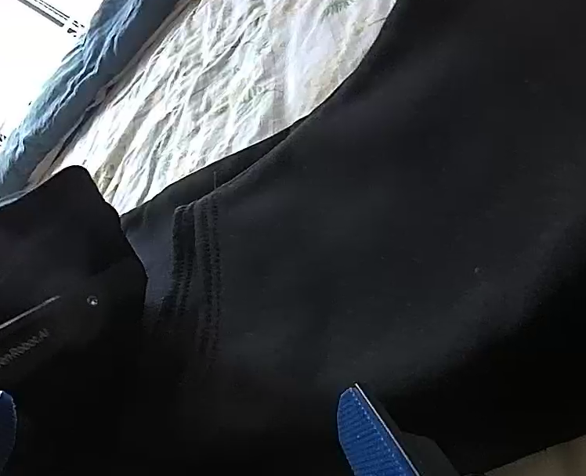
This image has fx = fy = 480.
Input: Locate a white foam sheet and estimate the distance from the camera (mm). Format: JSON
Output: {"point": null, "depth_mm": null}
Input: Tell me the distance from the viewpoint to the black pants located at (488, 177). (Unit: mm) Format: JSON
Output: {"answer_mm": 120}
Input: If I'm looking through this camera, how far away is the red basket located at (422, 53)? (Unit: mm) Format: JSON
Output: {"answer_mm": null}
